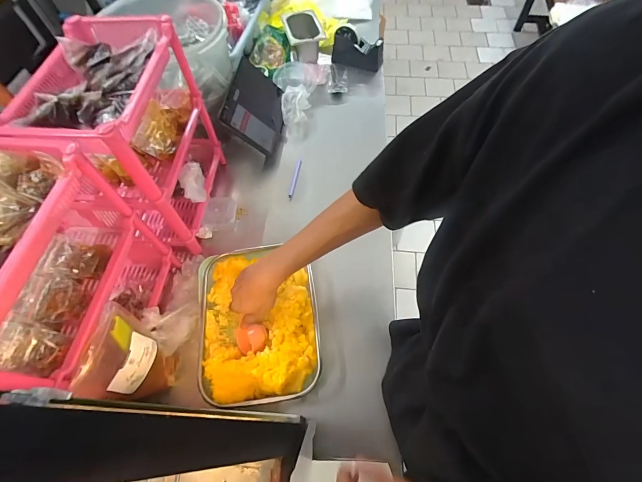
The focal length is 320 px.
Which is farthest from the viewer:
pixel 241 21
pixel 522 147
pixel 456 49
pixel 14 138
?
pixel 456 49

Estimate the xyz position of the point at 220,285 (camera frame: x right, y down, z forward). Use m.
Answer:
(-0.204, 0.091, 0.656)

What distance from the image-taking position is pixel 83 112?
51.0cm

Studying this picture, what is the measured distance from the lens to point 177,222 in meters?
0.69

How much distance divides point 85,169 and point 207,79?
0.43 m

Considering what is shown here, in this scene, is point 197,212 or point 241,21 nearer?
point 197,212

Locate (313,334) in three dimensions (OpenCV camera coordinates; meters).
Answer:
(-0.014, 0.175, 0.605)

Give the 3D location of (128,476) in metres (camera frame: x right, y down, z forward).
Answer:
(-0.116, 0.143, 0.196)

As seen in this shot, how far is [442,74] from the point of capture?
2239mm

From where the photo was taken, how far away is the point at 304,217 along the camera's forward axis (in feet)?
3.22

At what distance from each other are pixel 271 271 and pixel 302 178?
0.52 metres

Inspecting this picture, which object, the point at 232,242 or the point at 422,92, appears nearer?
the point at 232,242

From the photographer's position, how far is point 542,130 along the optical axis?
21.9 cm

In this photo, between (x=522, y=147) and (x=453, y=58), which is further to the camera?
(x=453, y=58)

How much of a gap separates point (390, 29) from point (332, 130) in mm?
1997

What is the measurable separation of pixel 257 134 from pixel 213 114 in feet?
0.42

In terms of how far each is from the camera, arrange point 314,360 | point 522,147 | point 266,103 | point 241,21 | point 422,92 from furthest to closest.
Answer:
point 422,92, point 241,21, point 266,103, point 314,360, point 522,147

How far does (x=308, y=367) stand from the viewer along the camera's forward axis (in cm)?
57.0

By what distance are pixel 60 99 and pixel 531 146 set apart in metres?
0.62

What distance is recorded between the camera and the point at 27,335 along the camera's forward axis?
43.5 cm

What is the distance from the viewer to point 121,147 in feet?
1.51

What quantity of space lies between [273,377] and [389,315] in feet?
0.96

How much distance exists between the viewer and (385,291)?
71.9 centimetres
